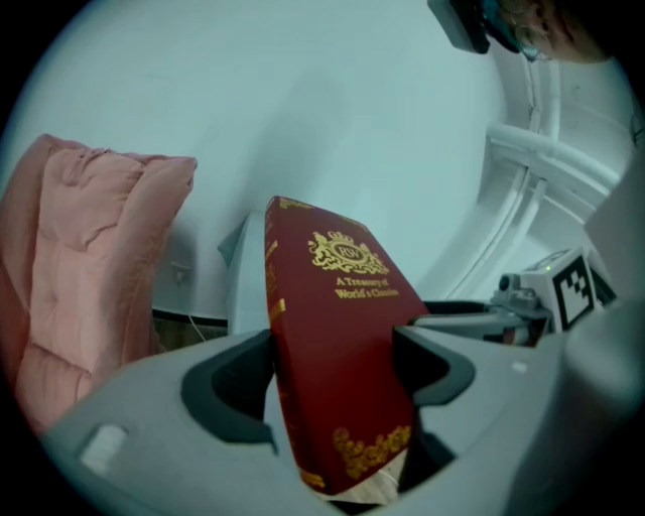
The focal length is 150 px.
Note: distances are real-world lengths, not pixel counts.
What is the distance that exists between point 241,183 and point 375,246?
53.4cm

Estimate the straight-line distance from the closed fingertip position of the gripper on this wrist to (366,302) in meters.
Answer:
0.028

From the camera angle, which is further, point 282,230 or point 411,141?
point 411,141

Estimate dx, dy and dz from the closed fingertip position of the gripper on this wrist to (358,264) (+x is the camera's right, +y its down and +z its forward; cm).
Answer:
(1.9, -4.6, 2.9)

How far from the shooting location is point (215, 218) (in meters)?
0.491

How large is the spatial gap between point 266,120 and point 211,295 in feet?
2.693

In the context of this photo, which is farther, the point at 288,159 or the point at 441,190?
the point at 441,190

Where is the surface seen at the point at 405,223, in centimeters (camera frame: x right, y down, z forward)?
(50.4, -22.1, 92.8)

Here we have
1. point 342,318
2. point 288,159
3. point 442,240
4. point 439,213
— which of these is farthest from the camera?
point 442,240

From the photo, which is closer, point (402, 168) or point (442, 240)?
point (402, 168)

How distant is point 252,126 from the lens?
370mm

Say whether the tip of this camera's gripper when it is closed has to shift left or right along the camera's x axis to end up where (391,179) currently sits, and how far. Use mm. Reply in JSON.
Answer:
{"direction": "right", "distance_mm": 310}

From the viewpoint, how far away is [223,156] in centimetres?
38.9

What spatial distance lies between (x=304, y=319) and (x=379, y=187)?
76.5 centimetres

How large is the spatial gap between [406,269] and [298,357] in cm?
140.9

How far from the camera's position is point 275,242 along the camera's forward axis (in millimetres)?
117

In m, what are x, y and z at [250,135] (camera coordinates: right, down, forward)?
(-0.258, -0.398, 0.385)

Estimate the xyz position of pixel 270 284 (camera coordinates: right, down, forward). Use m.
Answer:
(-0.042, 0.020, 0.104)

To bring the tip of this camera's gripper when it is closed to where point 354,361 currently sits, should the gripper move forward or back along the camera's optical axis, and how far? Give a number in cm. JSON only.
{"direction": "back", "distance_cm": 2.4}

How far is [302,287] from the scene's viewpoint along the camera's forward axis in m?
0.105

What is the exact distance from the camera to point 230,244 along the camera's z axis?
573 mm

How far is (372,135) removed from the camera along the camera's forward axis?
1.733ft

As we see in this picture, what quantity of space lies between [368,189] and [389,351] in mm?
719

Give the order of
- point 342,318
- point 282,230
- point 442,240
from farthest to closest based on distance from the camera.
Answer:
point 442,240, point 282,230, point 342,318

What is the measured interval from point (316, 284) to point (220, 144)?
1.886ft

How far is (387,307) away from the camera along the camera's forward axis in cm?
12.0

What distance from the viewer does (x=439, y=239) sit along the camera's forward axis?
4.084 feet
